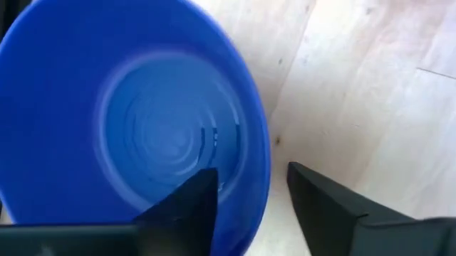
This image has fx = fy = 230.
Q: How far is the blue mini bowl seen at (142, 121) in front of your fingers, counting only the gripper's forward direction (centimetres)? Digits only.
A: 2.6
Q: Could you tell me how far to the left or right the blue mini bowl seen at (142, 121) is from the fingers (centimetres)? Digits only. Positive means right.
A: -5.9
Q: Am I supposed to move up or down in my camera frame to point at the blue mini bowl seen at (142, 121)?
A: up
